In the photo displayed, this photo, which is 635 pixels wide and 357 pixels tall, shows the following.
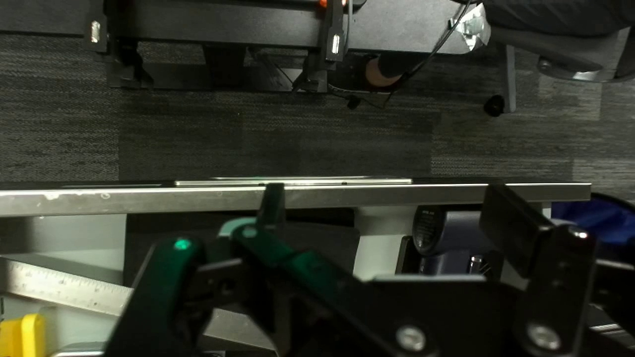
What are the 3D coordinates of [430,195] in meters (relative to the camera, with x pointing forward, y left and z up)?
(0.319, -0.098, -0.013)

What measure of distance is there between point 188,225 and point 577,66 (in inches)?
41.85

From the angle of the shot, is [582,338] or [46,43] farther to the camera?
[46,43]

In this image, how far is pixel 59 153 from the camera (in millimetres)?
1108

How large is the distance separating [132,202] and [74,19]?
0.797 ft

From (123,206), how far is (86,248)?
104 mm

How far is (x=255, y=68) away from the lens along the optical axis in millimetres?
1128

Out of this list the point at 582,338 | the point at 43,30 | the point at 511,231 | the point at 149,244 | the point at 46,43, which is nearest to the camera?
the point at 582,338

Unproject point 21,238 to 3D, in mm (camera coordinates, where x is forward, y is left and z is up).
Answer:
(316, 258, -51)

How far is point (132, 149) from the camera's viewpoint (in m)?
1.152

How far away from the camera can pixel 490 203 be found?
0.155 meters

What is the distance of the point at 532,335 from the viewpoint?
0.224 ft

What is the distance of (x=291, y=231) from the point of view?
12.77 inches

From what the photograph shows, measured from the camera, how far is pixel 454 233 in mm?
346

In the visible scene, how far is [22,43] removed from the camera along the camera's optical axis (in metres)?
1.061

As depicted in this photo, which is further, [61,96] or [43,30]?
[61,96]

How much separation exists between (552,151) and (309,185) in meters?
1.550

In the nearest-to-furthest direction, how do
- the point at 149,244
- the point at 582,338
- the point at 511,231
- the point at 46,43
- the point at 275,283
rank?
the point at 582,338 → the point at 275,283 → the point at 511,231 → the point at 149,244 → the point at 46,43

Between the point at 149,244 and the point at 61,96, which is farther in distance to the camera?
the point at 61,96

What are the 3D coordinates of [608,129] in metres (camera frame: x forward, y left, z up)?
(1.559, -1.239, 0.217)

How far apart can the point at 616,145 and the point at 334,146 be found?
125.9cm

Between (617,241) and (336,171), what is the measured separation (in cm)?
85.7

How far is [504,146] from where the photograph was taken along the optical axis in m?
1.447
